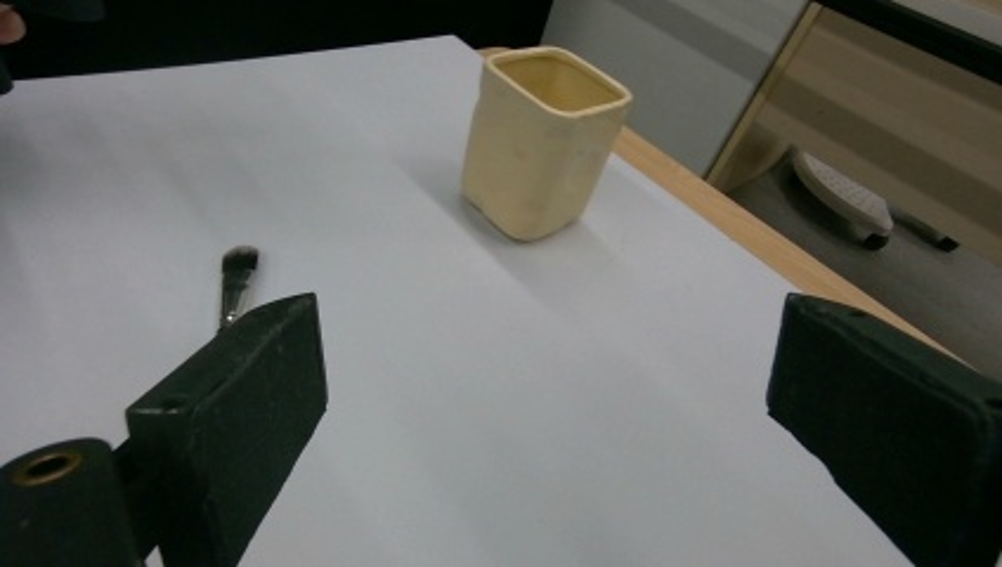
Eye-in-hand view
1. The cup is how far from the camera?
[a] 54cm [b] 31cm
b
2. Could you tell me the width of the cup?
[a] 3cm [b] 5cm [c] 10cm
c
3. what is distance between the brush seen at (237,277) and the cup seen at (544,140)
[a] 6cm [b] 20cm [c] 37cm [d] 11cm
b
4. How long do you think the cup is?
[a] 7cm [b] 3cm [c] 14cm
c
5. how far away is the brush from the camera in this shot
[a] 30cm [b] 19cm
a
